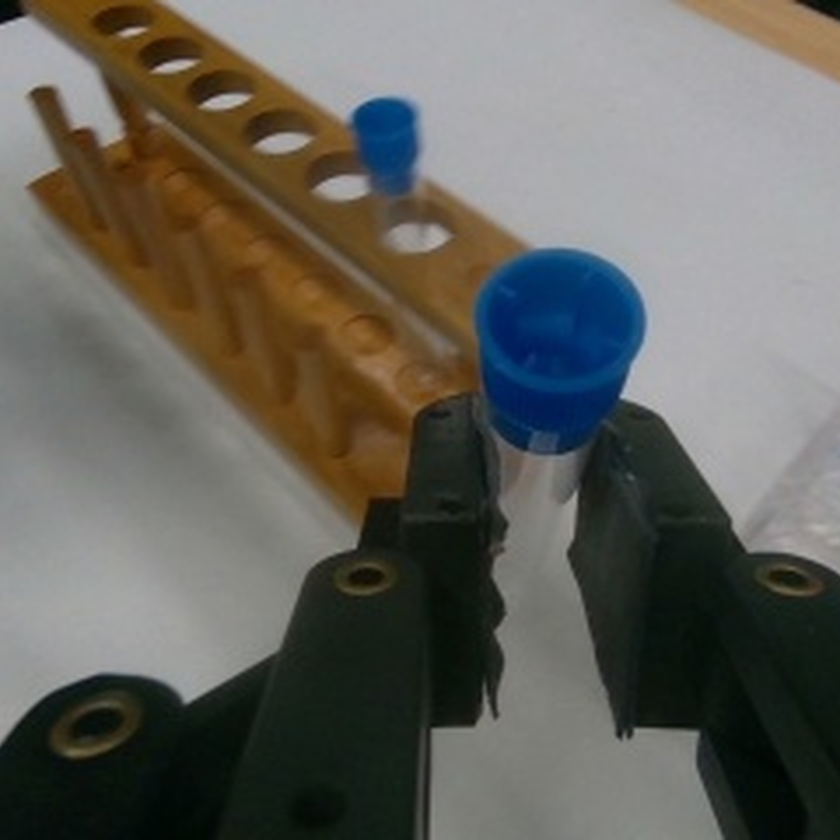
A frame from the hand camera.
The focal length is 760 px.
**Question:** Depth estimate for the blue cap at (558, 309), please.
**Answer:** ~73 mm

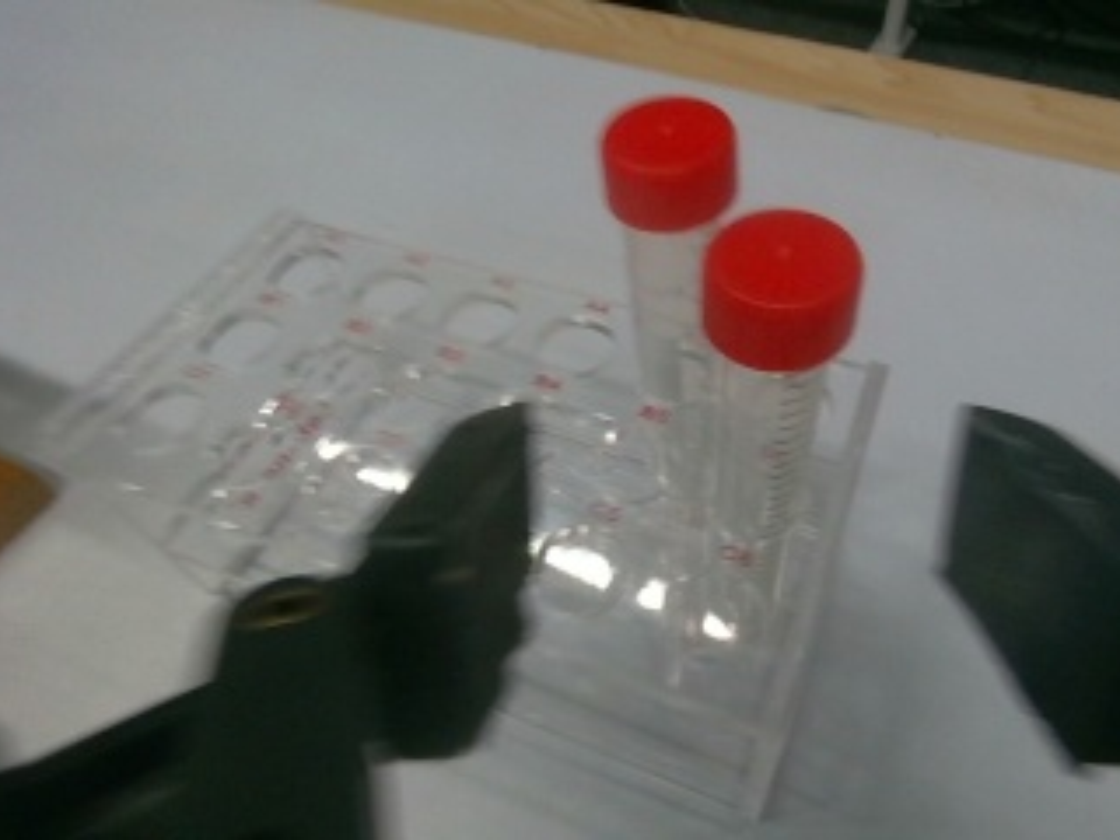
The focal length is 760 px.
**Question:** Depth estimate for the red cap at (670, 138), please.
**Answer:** ~111 mm

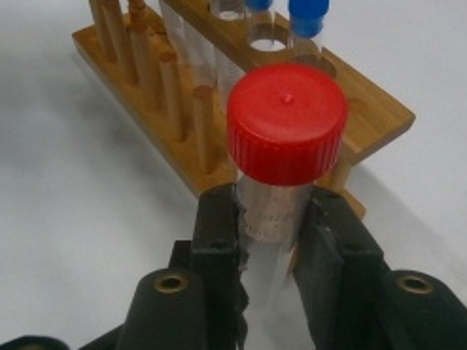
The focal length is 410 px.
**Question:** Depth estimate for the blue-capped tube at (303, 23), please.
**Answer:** ~160 mm

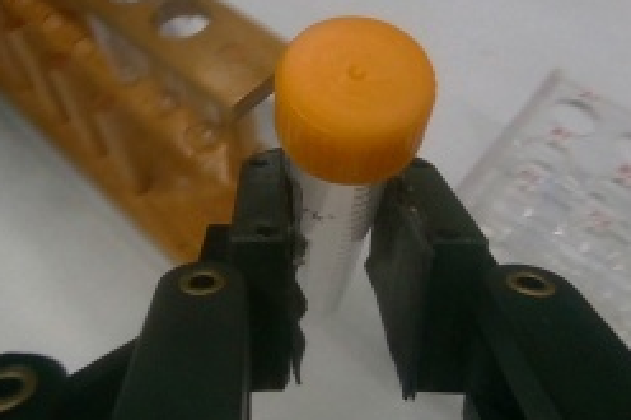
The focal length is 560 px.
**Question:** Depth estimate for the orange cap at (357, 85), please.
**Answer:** ~68 mm

